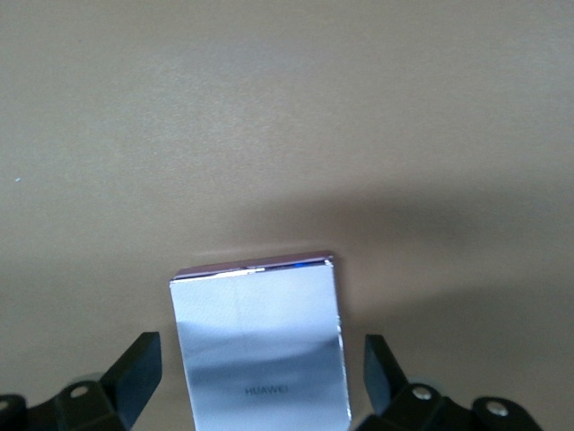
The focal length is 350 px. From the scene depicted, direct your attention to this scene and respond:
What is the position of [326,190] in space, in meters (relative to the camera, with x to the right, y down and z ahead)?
(0.018, -0.012, 0.163)

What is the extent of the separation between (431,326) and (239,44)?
16.1 cm

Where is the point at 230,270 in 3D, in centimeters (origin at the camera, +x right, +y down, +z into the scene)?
(-2.7, 2.4, 15.6)

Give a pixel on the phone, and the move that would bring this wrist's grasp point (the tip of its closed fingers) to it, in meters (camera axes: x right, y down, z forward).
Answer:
(258, 350), offset (-0.003, 0.000, -0.009)

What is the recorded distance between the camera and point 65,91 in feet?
0.55

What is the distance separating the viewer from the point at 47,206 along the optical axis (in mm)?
175

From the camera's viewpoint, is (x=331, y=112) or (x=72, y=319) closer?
(x=331, y=112)

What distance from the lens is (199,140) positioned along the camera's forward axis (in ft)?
0.54

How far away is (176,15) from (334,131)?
0.09 meters

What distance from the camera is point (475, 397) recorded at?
0.17 m

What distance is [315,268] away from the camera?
0.15 metres

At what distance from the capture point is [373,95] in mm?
156

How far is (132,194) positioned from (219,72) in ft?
0.24

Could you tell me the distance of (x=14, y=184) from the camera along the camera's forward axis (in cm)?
17.6

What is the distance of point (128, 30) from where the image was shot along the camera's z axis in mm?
163

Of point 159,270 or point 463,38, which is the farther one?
point 159,270

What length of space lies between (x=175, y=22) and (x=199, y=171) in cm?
7.0
